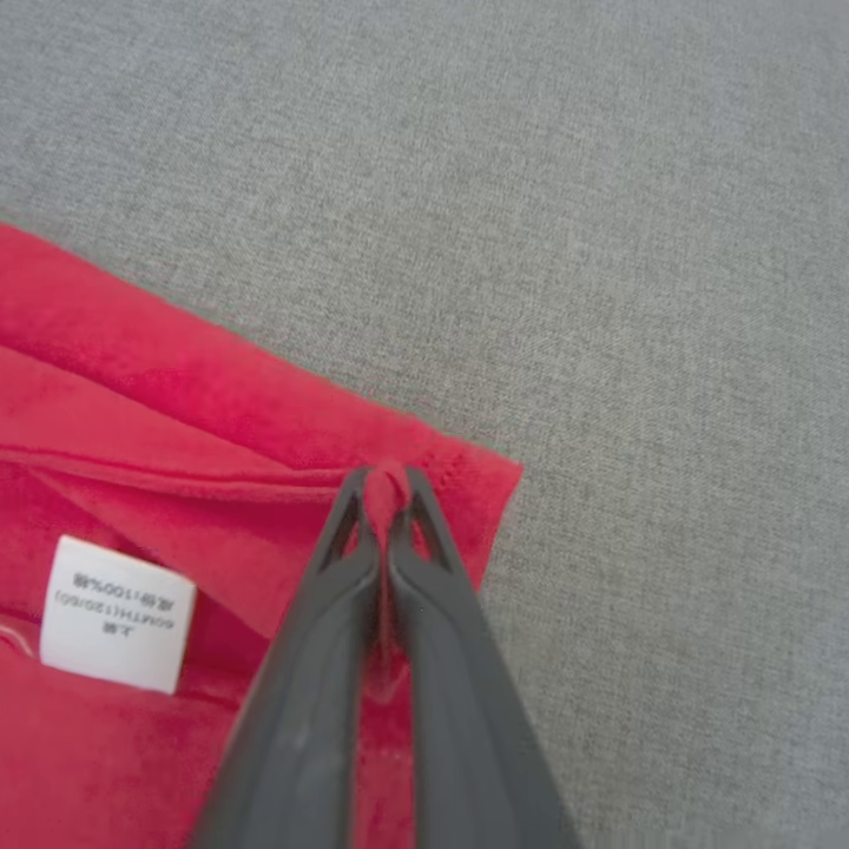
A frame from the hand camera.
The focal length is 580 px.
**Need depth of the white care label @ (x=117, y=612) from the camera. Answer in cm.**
approx. 10.0 centimetres

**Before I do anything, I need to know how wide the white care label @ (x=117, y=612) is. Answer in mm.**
approx. 25 millimetres

